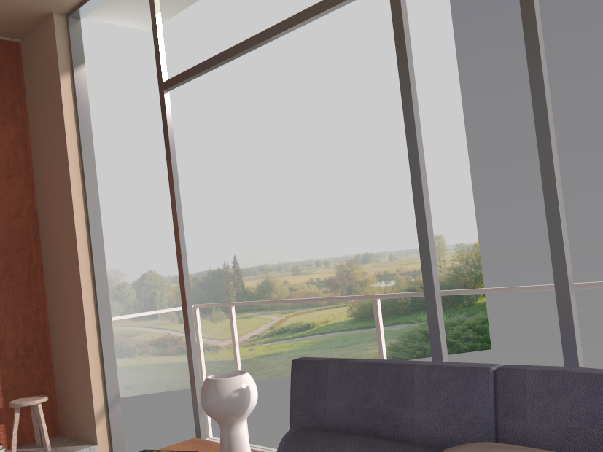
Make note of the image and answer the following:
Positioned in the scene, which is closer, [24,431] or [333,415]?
[333,415]

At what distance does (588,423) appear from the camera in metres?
1.58

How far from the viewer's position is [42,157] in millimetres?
4632

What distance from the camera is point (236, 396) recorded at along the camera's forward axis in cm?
242

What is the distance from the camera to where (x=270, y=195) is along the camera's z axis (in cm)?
2144

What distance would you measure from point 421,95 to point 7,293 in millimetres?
19167

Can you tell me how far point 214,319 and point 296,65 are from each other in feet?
29.0

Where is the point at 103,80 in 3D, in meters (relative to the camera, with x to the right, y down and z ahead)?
(-6.44, -4.72, 21.28)

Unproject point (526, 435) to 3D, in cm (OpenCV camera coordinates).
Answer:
(60, 55, 169)

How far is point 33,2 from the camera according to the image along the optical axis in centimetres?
422

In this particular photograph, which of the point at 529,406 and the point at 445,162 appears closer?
the point at 529,406

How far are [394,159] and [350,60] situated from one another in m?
3.64

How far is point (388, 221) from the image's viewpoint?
21.7 metres

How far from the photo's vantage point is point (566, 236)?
210 centimetres

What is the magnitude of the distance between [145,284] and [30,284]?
656 inches

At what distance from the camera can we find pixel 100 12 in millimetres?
4489

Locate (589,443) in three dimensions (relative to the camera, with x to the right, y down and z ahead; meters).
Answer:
(0.71, 0.54, 1.57)

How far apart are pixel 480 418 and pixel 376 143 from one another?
20383mm

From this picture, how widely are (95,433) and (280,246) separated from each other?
674 inches

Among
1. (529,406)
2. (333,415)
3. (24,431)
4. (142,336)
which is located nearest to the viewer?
(529,406)

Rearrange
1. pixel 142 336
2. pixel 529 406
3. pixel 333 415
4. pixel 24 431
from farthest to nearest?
pixel 142 336 → pixel 24 431 → pixel 333 415 → pixel 529 406

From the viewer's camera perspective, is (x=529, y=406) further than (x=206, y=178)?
No

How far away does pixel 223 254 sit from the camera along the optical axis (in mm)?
21201
